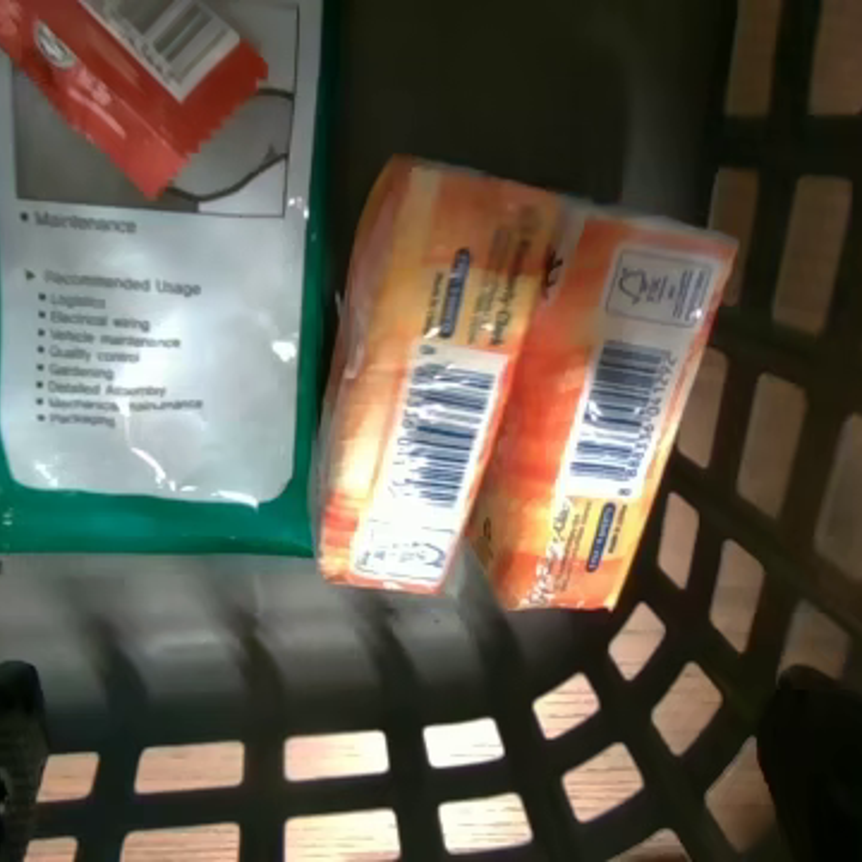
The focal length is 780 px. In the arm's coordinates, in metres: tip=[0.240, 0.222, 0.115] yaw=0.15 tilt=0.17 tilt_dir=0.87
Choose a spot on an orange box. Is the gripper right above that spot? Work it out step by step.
Orange box: at (635, 295)
Where the gripper would land: (360, 523)
Gap right in the image ~ 0.048 m
Gap up in the image ~ 0.041 m
Image right, in the arm's axes = (cos(yaw), sin(yaw)) = (cos(0.15), sin(0.15)) = (0.989, 0.149)
Image up, in the arm's axes = (-sin(yaw), cos(yaw)) = (-0.149, 0.989)
Move = gap right * image right + gap up * image up = 0.048 * (0.989, 0.149) + 0.041 * (-0.149, 0.989) = (0.041, 0.048) m
Target = tip + move = (0.240, 0.222) + (0.041, 0.048) = (0.281, 0.270) m
Distance to move = sqrt(0.041**2 + 0.048**2) = 0.063 m
Lined up (within 0.02 m)? 0.063 >= 0.02, so no
